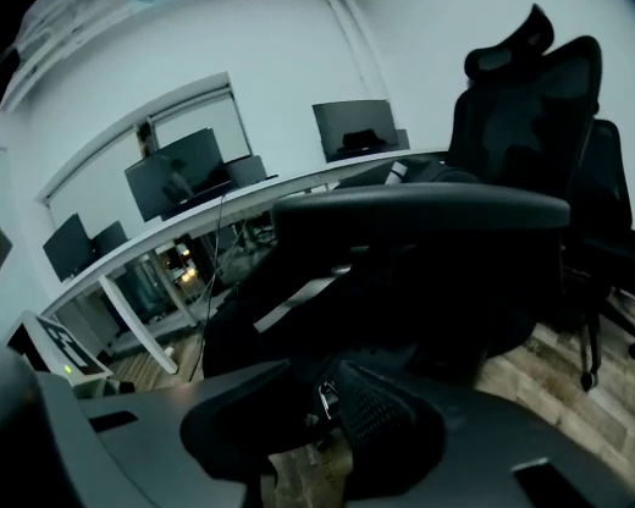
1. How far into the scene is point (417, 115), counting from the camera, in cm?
135.6 cm.
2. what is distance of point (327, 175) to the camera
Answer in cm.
80.0 cm.
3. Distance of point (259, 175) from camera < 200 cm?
Yes.
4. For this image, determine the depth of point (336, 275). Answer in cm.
30.8 cm.
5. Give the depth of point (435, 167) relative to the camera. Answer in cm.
26.9 cm.
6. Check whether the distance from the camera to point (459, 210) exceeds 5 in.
No.
